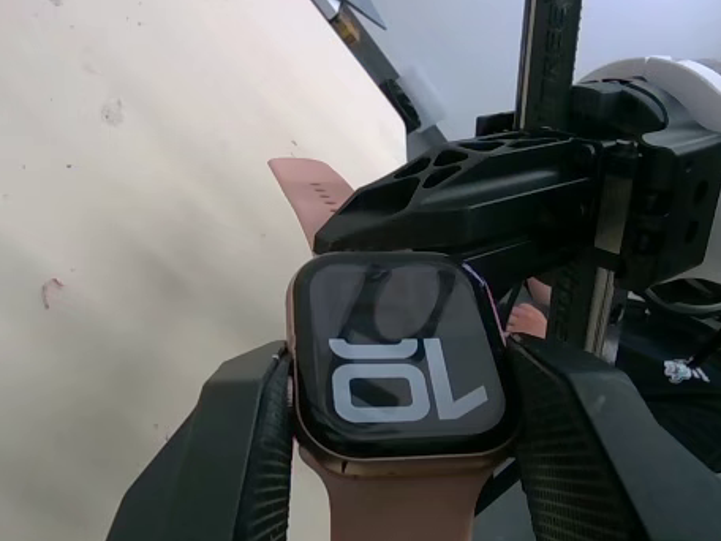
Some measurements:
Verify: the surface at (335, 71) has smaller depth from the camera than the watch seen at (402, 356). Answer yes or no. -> No.
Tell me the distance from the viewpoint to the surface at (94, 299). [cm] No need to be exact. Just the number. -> 19
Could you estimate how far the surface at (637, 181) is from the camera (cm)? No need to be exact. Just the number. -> 14
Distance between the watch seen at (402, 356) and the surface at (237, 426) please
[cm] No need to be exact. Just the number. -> 3
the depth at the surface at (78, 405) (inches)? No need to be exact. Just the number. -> 6
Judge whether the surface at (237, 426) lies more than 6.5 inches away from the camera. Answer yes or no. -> No.
